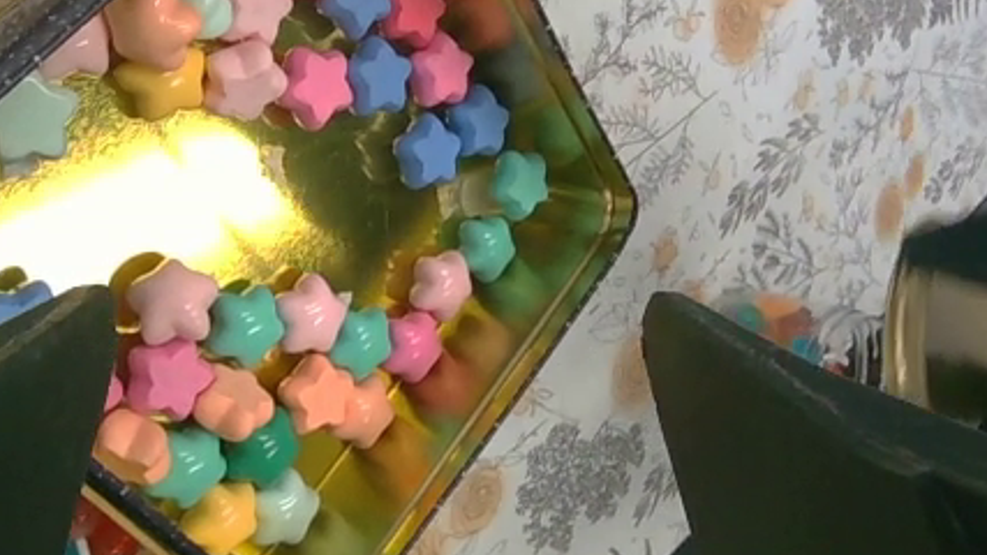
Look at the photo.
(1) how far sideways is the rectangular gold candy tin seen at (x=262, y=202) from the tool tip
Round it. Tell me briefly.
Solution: Probably 0.04 m to the left.
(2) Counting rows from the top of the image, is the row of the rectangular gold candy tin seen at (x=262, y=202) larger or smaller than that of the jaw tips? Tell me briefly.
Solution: The row number is smaller for the rectangular gold candy tin seen at (x=262, y=202).
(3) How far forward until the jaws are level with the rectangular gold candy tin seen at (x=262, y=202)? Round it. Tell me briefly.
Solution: Something like 0.09 m.
